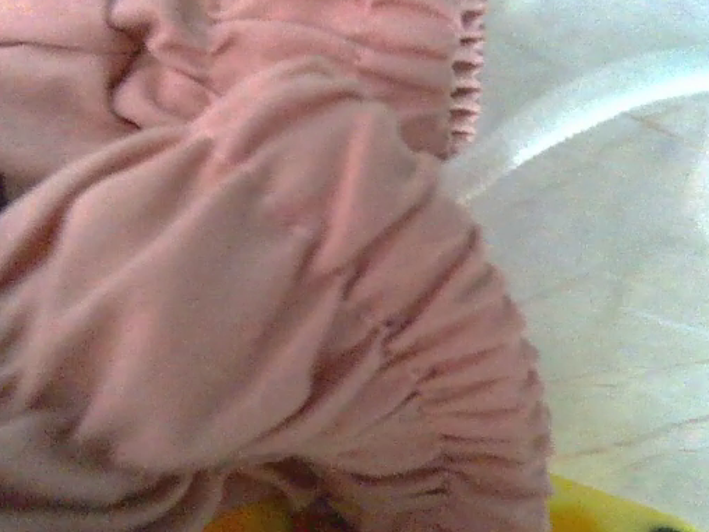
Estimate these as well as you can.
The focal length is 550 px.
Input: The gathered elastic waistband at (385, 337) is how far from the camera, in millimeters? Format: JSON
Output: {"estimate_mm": 56}
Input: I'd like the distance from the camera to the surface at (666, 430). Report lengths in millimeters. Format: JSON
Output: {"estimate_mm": 82}
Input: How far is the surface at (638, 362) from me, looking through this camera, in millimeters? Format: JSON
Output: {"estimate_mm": 80}
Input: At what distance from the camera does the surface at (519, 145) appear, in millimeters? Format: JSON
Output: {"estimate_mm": 72}
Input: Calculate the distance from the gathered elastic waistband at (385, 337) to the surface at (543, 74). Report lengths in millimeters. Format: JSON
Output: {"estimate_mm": 43}
